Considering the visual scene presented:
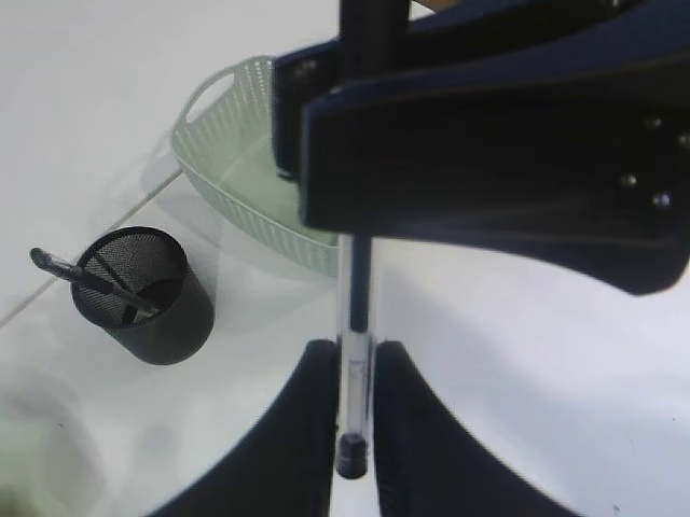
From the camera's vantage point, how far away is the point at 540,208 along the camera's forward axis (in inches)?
3.24

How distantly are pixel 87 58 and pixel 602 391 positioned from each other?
654mm

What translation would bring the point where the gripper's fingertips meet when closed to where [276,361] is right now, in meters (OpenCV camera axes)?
(-0.063, 0.075, 0.349)

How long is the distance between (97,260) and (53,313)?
11.5cm

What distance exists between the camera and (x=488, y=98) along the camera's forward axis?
0.075m

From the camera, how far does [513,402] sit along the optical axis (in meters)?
0.454

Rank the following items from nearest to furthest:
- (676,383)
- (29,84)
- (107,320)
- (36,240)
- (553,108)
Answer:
(553,108) → (107,320) → (676,383) → (36,240) → (29,84)

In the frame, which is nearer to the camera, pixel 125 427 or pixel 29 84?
pixel 125 427

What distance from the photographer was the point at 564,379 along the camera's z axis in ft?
1.519

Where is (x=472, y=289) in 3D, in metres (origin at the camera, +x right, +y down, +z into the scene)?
(0.120, 0.046, 0.503)

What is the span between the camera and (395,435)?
8.6cm

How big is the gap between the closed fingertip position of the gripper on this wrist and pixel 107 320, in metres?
0.354

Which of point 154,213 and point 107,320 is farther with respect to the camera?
point 154,213

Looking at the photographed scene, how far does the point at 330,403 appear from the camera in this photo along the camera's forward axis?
0.312ft

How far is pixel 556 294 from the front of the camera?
1.646ft

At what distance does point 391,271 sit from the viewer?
512 millimetres

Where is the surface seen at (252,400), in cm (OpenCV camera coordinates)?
(-7.9, 13.6, 45.3)

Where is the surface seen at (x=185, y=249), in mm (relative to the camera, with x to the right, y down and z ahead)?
(-157, 8, 523)

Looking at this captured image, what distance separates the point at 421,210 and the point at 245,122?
51.0 cm

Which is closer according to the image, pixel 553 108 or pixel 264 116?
pixel 553 108

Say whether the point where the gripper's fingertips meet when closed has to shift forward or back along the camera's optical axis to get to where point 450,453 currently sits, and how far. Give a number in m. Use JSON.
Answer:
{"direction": "back", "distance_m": 0.045}

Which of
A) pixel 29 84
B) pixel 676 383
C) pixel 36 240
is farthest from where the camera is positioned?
pixel 29 84

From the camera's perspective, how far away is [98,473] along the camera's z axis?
1.392 feet

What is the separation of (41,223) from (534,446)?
501mm

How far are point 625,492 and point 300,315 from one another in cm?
30.1

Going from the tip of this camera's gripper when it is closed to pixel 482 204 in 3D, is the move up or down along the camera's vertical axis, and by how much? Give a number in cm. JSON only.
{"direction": "up", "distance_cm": 3.7}

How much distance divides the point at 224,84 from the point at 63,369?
0.301 meters
